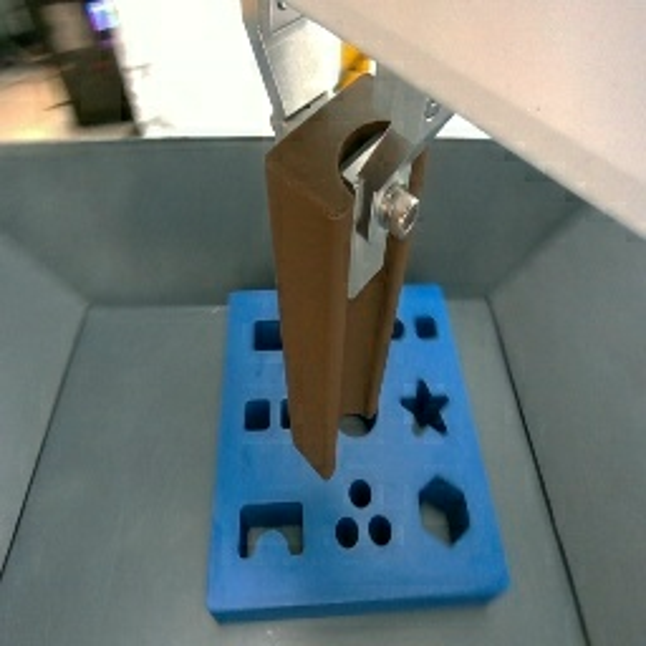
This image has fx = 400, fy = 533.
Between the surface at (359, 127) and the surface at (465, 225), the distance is 0.36 meters.
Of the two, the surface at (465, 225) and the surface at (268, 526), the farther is the surface at (465, 225).
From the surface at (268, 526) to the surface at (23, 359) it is 0.28 meters.
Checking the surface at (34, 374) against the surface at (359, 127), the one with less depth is the surface at (359, 127).
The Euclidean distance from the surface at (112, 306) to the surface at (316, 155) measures 0.43 meters.
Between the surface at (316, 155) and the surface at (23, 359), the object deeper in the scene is the surface at (23, 359).
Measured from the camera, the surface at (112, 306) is 0.47 meters away.
